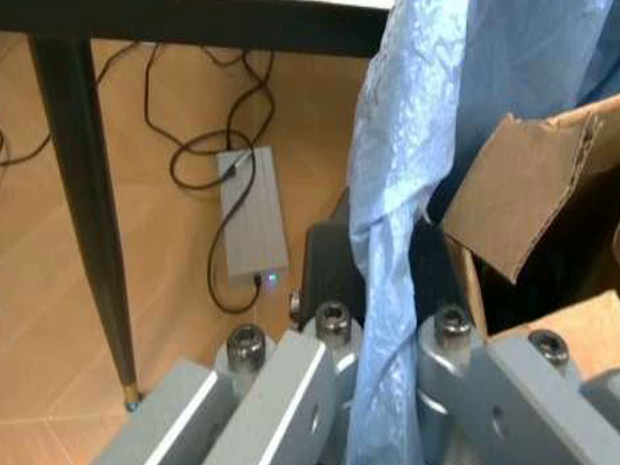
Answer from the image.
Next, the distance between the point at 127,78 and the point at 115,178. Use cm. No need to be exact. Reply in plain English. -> ~25 cm
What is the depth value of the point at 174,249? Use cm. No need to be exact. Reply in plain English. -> 102 cm or so.
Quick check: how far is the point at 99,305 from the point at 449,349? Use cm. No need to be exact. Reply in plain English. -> It's about 61 cm.
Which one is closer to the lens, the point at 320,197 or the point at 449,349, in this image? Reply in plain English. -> Should be the point at 449,349.
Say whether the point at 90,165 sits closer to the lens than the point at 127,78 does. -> yes
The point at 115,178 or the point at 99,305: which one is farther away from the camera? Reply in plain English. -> The point at 115,178 is farther.
